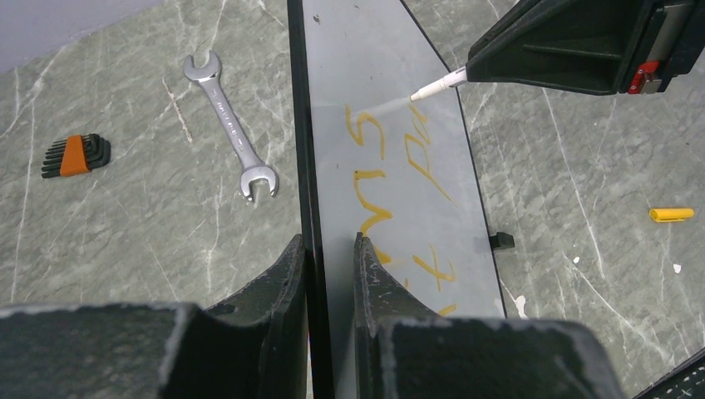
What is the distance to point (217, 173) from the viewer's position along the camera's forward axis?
0.423 m

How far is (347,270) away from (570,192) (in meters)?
0.374

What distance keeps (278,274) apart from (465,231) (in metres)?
0.233

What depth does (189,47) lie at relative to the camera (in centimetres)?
47.3

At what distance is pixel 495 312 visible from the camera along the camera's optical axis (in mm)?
320

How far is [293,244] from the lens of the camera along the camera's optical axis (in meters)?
0.128

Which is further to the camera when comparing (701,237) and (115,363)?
(701,237)

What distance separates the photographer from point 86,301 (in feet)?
1.263

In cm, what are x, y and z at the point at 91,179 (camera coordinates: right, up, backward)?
(-31.1, 2.6, -42.4)

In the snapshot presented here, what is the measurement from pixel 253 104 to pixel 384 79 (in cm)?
27.0

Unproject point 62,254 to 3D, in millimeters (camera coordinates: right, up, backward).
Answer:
(-325, -60, -400)

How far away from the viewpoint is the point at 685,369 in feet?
1.165

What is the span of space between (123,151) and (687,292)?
25.77 inches

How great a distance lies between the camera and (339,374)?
4.41 inches

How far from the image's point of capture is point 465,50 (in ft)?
1.524

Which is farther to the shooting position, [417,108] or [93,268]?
[93,268]

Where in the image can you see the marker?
(436,86)

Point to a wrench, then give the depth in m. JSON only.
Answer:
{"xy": [231, 125], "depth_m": 0.438}

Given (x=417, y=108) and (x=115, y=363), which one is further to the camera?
(x=417, y=108)
